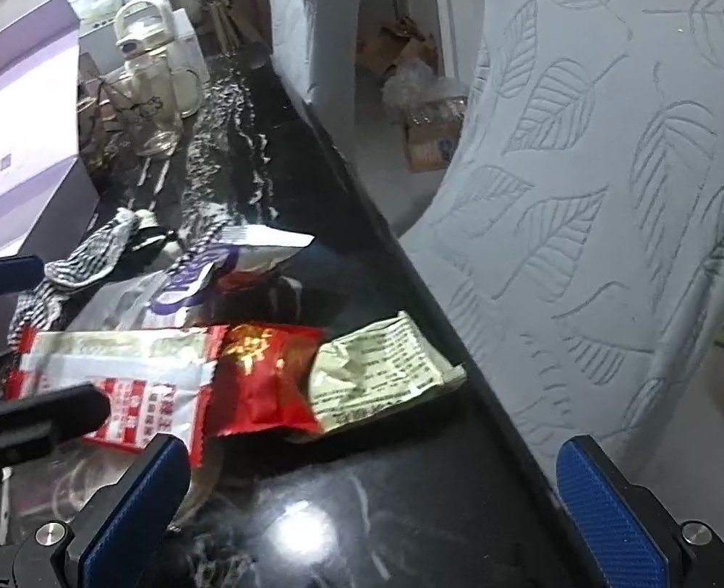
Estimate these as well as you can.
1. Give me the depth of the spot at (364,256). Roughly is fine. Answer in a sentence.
Measured from the camera, the spot at (364,256) is 27cm away.
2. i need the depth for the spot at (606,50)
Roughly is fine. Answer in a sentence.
The spot at (606,50) sits 33cm from the camera.
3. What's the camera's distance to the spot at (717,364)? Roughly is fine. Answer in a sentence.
The spot at (717,364) has a depth from the camera of 91cm.
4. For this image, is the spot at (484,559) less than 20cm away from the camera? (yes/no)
Yes.
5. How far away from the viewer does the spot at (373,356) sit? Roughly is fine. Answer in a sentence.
Looking through the camera, the spot at (373,356) is about 20cm away.
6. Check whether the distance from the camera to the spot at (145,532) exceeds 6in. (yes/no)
No.
